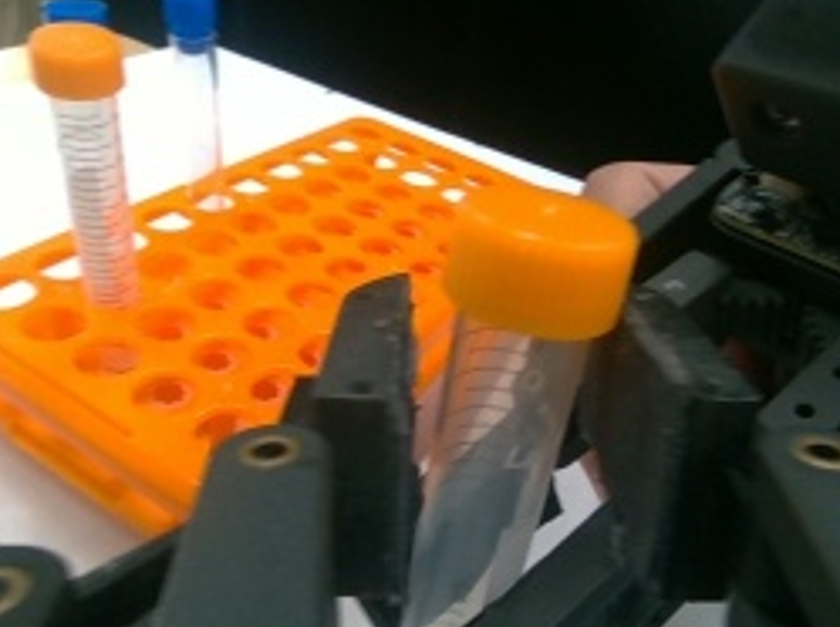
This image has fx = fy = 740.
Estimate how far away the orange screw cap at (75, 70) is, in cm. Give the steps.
Physical size ≈ 1.8 cm
Opposite edges: (75, 25), (75, 99)
Size in the image = 99 - 25 = 74 px
Distance from the camera = focal length × physical size / size in the image = 740 × 1.8 / 74 = 18.0 cm
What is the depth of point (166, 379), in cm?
20.7
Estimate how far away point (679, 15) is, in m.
0.959
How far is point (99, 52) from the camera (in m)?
0.174
